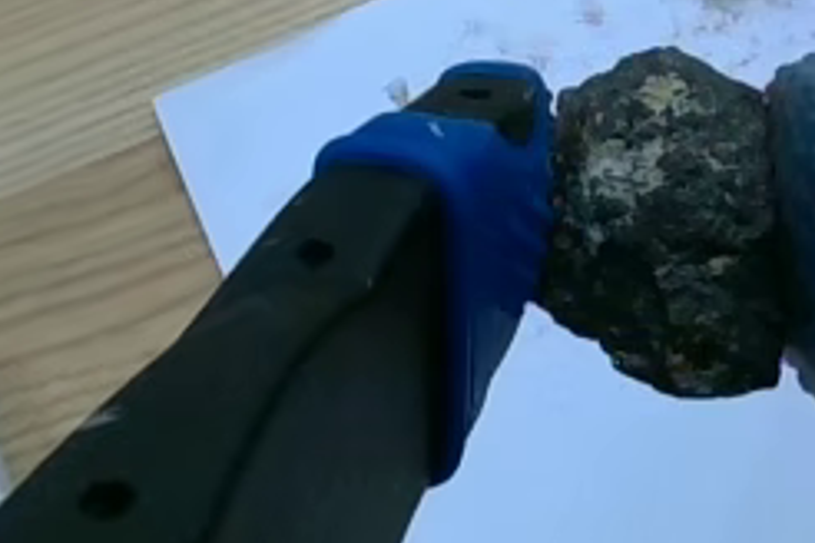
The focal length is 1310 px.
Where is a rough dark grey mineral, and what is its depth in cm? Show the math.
Location: (664, 246)
Edge pixels: (662, 51), (662, 389)
Apparent size = 389 - 51 = 338 px
Real size ≈ 3.6 cm
Distance from the camera = focal length · real size / apparent size = 1310 · 3.6 / 338 = 14.0 cm
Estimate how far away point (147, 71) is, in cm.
28.7
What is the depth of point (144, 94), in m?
0.285
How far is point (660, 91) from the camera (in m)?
0.135
